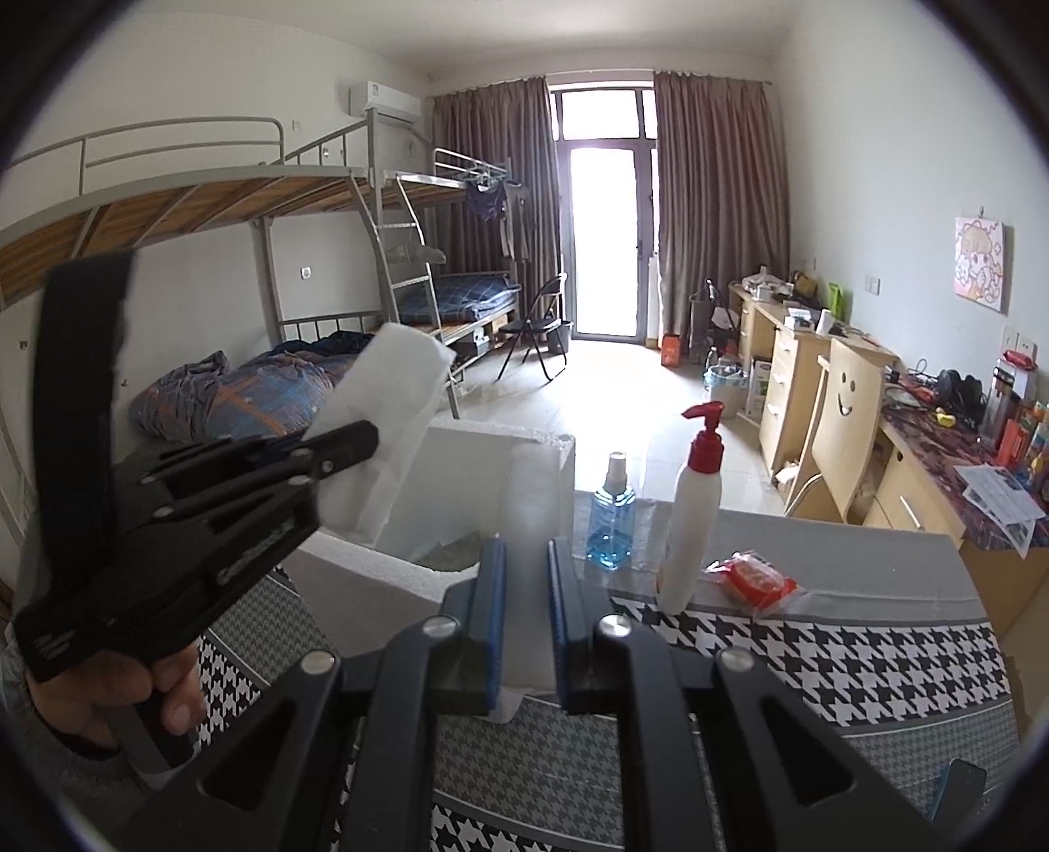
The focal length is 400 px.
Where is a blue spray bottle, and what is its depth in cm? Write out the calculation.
Position in the image: (610, 537)
Edges: (591, 509), (634, 513)
Apparent size = sqrt((634 - 591)^2 + (513 - 509)^2) = 43 px
True size: about 4.3 cm
Depth = focal length * true size / apparent size = 400 * 4.3 / 43 = 40.0 cm
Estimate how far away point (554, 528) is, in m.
0.135
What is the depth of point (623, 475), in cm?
35.9
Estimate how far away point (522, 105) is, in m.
2.756
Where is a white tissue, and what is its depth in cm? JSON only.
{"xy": [395, 383], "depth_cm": 20.1}
